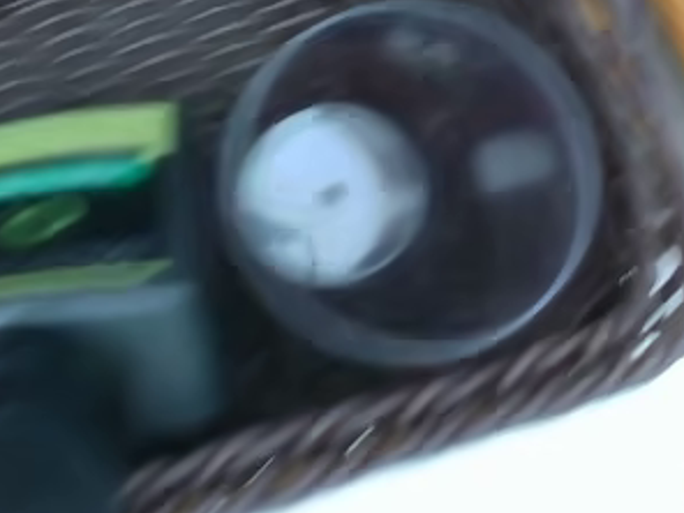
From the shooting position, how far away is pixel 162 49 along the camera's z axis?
15.22 inches

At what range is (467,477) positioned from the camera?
13.88 inches

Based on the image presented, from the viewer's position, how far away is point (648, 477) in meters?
0.359

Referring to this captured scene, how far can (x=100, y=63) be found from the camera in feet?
1.260

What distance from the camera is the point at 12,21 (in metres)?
0.386

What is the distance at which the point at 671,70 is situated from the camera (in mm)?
386

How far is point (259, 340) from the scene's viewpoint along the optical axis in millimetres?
346
